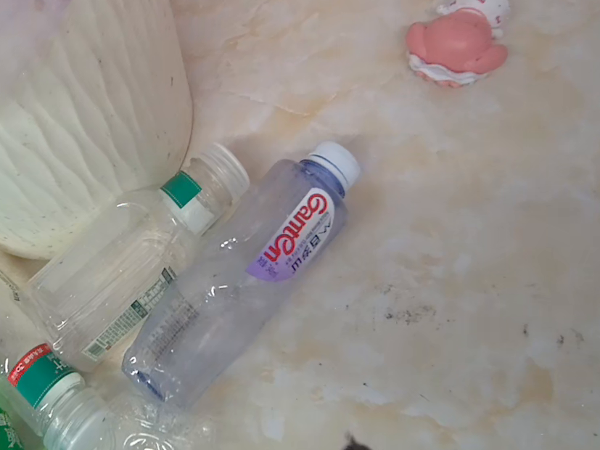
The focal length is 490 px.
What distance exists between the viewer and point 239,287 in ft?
0.95

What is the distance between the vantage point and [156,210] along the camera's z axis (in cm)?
30.9

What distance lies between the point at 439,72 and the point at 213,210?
0.18m

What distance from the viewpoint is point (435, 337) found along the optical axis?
325mm

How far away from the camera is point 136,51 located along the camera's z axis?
25.3 centimetres

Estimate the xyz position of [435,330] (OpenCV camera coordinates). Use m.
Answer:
(0.071, 0.056, 0.327)

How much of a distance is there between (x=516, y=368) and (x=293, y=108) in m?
0.21

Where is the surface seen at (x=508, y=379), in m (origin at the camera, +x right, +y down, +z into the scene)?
(0.102, 0.076, 0.317)

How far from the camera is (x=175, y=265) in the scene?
303 millimetres

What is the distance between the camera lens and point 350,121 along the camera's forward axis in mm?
389

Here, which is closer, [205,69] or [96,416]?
[96,416]

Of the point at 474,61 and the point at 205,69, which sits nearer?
the point at 474,61

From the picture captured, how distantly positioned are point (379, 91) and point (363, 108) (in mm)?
18

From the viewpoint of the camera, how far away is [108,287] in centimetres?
28.5

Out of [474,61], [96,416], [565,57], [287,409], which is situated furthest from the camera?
[565,57]

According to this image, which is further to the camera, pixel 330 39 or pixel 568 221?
pixel 330 39

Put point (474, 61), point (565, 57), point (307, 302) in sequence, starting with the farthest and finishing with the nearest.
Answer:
point (565, 57), point (474, 61), point (307, 302)

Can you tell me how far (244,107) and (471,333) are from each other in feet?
0.69

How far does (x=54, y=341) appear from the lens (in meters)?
0.27

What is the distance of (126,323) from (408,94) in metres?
0.25

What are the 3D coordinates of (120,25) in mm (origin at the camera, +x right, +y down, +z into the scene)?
(-89, -95, 230)

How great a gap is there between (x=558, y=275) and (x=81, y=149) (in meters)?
0.28

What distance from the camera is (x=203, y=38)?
17.04 inches
